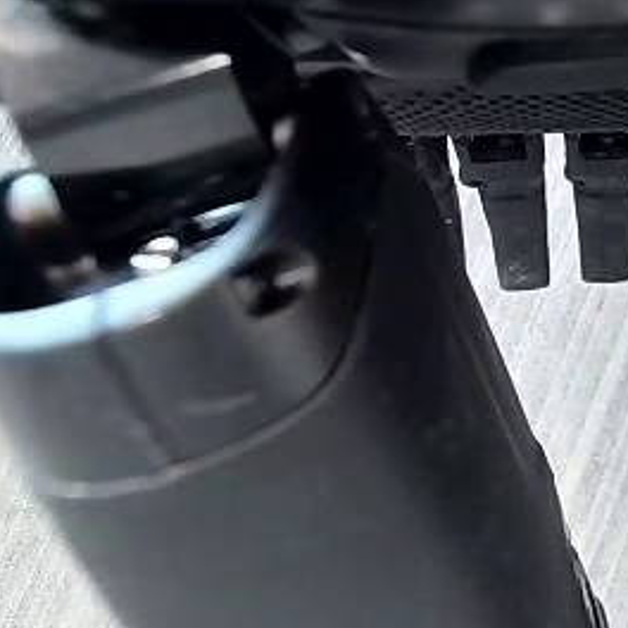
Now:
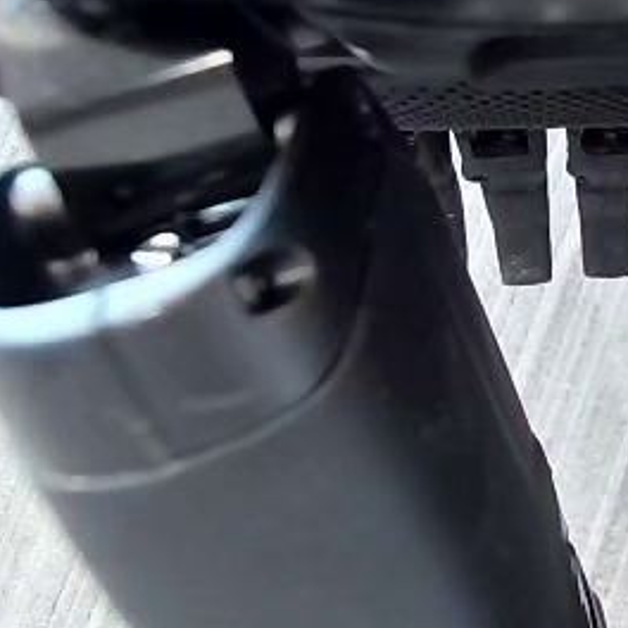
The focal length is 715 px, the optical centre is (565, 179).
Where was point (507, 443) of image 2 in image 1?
on the gripper
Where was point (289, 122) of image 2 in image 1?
on the gripper
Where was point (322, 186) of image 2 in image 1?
on the gripper
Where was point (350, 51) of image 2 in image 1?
on the gripper
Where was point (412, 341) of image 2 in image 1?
on the gripper
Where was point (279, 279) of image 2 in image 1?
on the gripper
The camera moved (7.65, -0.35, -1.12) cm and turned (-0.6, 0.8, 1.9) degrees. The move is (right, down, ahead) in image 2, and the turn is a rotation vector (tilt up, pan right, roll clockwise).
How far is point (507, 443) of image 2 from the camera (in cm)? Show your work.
In image 1: it moves with the camera, so can't triangulate
Depth by eye ≈ 7.8 cm
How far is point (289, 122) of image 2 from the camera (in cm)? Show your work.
In image 1: it moves with the camera, so can't triangulate
Depth by eye ≈ 5.9 cm
